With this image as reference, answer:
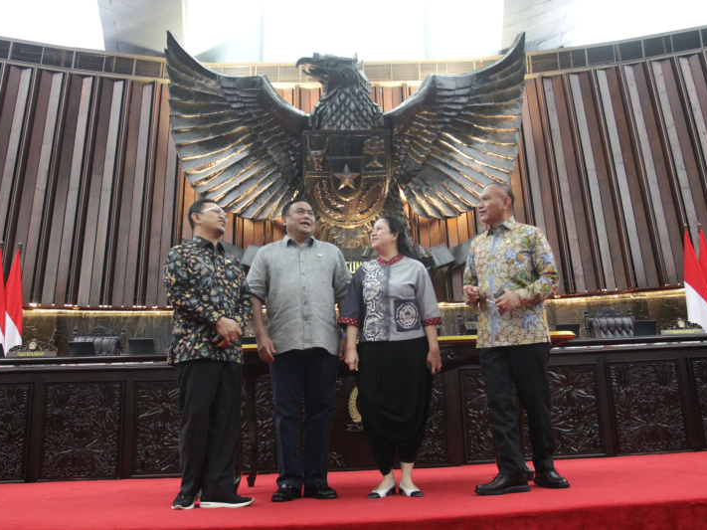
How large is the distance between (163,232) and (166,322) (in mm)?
1095

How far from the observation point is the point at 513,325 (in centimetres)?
216

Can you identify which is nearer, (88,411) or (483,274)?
(483,274)

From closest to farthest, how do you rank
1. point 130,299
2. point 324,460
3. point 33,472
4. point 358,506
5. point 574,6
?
point 358,506 < point 324,460 < point 33,472 < point 130,299 < point 574,6

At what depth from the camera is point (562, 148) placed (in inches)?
264

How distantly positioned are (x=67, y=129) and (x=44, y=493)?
5.13 m

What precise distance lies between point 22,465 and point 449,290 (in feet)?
14.8

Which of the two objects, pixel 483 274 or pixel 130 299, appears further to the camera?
pixel 130 299

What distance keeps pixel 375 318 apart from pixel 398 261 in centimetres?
29

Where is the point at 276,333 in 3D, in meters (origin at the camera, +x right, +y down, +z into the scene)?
(-0.33, 0.30, 2.31)

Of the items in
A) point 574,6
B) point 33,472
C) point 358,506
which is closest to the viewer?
point 358,506

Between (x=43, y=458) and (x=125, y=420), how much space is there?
51 cm

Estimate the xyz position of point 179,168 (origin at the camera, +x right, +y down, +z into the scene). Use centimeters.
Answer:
(-215, -119, 657)

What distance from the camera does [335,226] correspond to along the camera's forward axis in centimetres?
584

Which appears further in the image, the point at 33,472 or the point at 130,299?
the point at 130,299

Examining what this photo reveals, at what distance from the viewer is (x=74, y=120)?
653 centimetres

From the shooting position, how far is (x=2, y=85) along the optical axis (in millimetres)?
6508

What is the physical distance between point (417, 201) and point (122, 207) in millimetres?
3489

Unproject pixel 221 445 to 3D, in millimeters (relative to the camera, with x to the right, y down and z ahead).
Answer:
(-520, 713, 2088)

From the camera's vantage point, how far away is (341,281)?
252 centimetres

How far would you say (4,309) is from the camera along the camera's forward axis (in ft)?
18.2

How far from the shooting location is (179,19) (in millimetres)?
7166

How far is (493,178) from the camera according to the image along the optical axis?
591 cm
